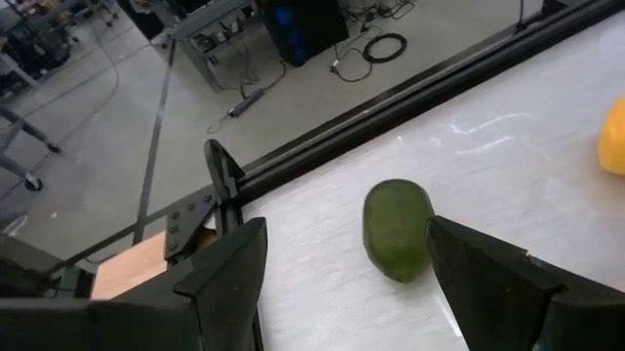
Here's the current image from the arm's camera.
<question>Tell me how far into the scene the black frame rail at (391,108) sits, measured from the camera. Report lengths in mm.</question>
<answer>313</answer>
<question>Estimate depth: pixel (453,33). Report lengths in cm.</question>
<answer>167.7</answer>
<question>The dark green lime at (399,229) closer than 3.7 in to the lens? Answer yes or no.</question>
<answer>No.</answer>
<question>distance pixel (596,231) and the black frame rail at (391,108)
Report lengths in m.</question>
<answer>0.185</answer>
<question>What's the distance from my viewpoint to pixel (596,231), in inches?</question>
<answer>7.6</answer>
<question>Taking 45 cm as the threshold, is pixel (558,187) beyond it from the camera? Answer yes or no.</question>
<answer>No.</answer>
